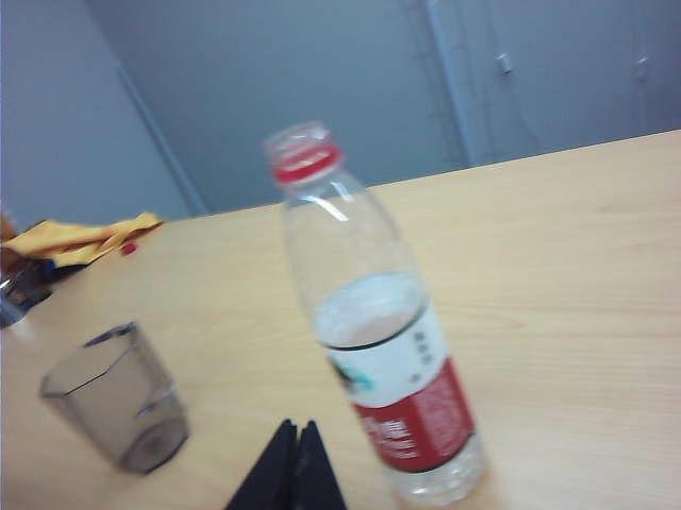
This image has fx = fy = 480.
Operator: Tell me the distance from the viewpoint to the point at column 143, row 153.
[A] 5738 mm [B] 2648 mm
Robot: B
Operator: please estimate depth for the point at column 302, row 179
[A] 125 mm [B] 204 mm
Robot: B
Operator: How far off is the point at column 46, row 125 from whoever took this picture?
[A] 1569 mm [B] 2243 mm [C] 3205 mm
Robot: B
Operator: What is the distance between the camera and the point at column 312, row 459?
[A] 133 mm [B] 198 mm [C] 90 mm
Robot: C
